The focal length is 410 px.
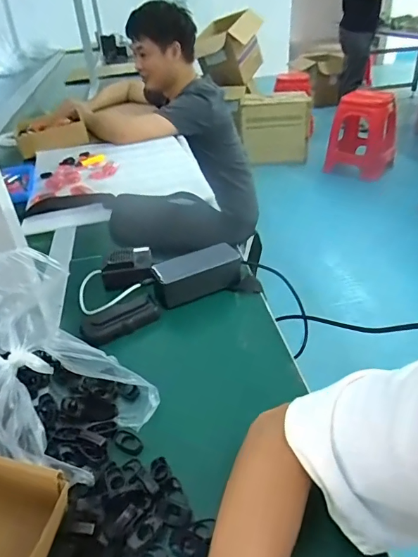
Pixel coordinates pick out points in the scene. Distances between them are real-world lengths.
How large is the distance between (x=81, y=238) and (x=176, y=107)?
81.6cm

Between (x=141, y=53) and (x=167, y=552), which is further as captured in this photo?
(x=141, y=53)

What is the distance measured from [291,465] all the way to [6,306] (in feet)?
1.22

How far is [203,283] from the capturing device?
617 millimetres

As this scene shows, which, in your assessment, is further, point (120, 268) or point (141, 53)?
point (141, 53)

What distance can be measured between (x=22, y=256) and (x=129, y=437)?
0.747 feet

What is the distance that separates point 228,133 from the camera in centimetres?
154.8

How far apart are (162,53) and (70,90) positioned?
1.23 metres

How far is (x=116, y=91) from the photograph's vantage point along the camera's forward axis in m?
1.71

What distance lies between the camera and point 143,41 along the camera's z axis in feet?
4.69

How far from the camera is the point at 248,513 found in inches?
11.85

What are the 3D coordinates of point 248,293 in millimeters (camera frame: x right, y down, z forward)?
(60, 23, 626)

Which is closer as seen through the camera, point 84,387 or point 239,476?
point 239,476

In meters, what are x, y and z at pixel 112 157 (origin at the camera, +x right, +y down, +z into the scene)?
(-0.280, -0.351, 1.208)

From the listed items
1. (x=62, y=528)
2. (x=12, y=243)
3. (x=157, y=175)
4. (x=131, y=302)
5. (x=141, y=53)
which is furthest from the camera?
(x=141, y=53)

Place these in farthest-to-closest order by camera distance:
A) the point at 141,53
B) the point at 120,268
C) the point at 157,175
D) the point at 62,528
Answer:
the point at 141,53 → the point at 157,175 → the point at 120,268 → the point at 62,528

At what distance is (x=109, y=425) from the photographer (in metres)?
0.44

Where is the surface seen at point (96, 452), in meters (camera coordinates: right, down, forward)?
(-0.109, 0.169, 0.402)

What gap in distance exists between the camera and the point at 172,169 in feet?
3.79

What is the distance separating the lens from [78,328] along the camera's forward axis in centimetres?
57.7

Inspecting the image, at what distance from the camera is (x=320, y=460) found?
312mm

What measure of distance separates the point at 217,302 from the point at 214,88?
1119mm

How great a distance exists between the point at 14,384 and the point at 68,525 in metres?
0.15
